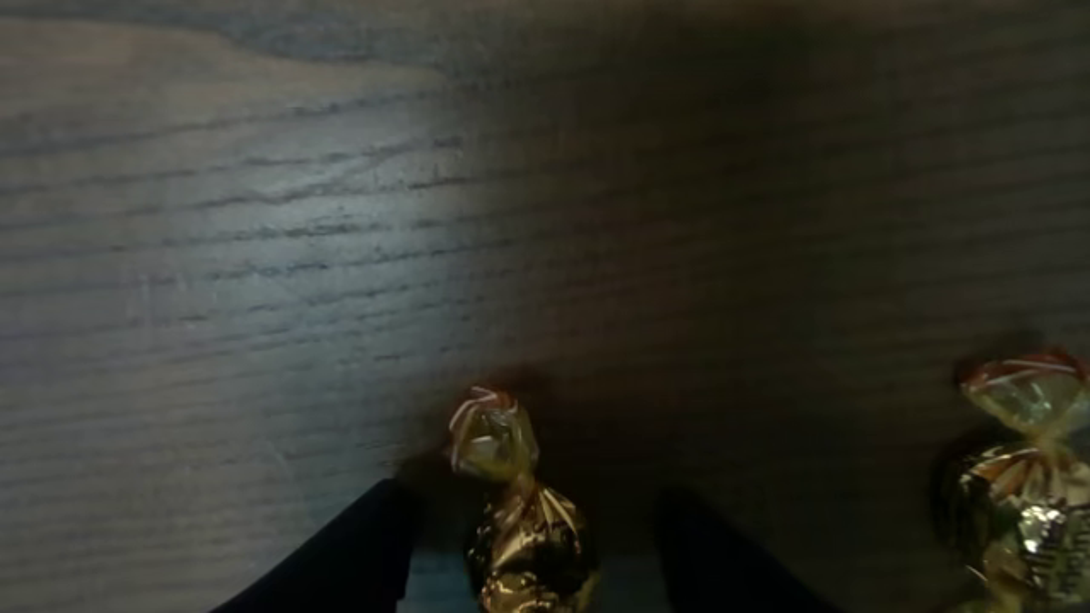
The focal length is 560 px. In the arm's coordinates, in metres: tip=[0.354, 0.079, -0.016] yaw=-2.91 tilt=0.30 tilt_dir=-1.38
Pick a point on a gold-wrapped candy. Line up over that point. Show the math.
Gold-wrapped candy: pixel (518, 509)
Where the gripper would land: (543, 482)
Offset right in the image ≈ -0.004 m
Offset up in the image ≈ 0.003 m
Image right, in the arm's axes = (cos(yaw), sin(yaw)) = (cos(-2.91), sin(-2.91)) = (-0.973, -0.230)
Image up, in the arm's axes = (-sin(yaw), cos(yaw)) = (0.230, -0.973)
Move = offset right × image right + offset up × image up = -0.004 × (-0.973, -0.230) + 0.003 × (0.230, -0.973) = (0.005, -0.002) m
Target = tip + move = (0.354, 0.079) + (0.005, -0.002) = (0.359, 0.077) m
Length of the move = √(0.005² + (-0.002)²) = 0.005 m
Lined up already (within 0.02 m)? 0.005 < 0.02, so yes
